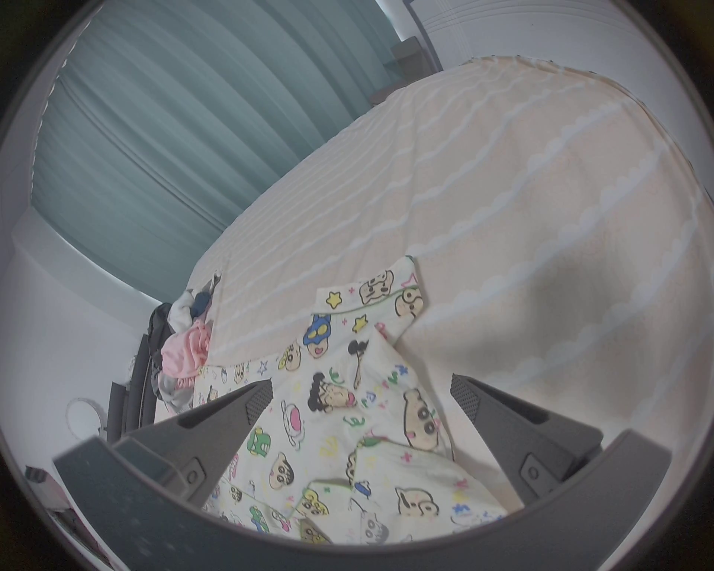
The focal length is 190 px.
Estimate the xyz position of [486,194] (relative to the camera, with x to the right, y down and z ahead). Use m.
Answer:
(0.145, -0.103, 0.178)

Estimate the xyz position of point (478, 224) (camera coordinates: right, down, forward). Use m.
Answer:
(0.129, -0.065, 0.178)

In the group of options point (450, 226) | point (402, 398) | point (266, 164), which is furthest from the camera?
point (266, 164)

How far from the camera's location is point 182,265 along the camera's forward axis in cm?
147.7

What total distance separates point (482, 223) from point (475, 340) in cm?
12.0

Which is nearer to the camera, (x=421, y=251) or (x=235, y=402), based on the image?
(x=235, y=402)

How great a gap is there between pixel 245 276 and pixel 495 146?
23.42 inches

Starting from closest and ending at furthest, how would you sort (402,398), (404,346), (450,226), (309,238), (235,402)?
(235,402) → (402,398) → (404,346) → (450,226) → (309,238)

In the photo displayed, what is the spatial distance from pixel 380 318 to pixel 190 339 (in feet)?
1.809

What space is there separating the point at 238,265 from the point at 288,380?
1.648ft

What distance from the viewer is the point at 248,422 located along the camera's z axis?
6.6 cm

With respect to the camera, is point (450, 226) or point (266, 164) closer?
point (450, 226)

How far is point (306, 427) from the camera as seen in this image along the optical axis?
183 millimetres

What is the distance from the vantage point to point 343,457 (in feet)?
0.493

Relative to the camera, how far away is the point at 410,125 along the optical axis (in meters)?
0.316

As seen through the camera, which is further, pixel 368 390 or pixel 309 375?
pixel 309 375

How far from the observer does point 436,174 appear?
23.9cm

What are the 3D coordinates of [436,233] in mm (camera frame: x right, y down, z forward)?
(93, -61, 211)

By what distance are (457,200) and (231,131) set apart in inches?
53.45

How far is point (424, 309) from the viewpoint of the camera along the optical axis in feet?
0.608

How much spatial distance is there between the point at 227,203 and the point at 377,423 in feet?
5.250

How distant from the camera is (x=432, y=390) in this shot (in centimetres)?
14.9

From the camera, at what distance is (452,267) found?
185mm
